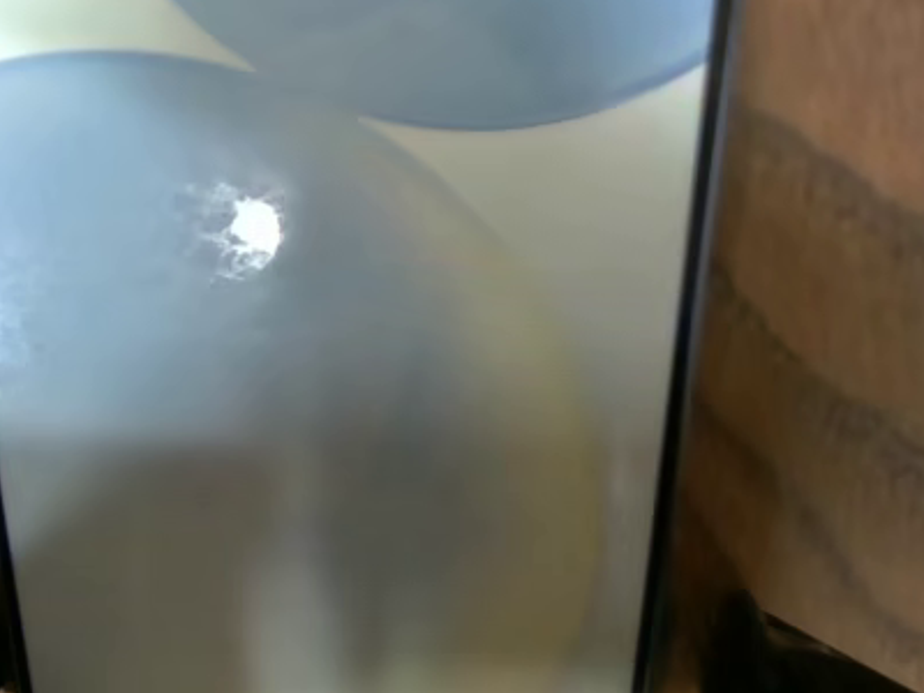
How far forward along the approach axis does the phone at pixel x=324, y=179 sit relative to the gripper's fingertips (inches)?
Around 0.3 in to go.
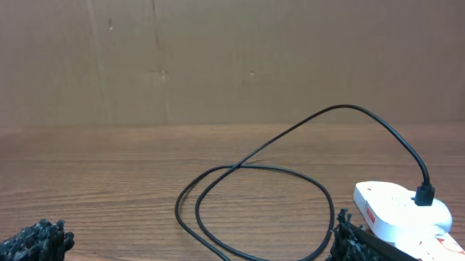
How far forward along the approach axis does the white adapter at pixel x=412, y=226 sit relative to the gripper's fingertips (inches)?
Around 5.3 in to go.
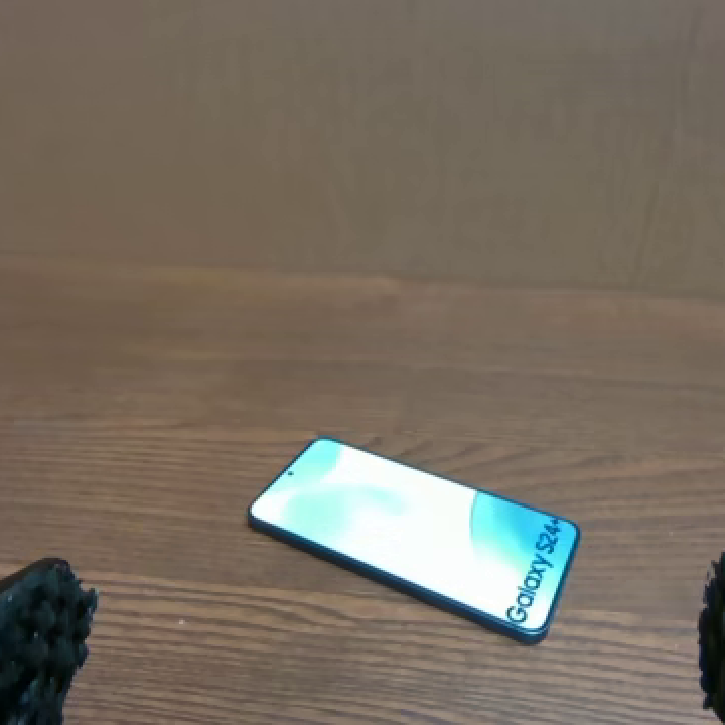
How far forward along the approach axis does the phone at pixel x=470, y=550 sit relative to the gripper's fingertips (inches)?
Around 6.7 in to go.
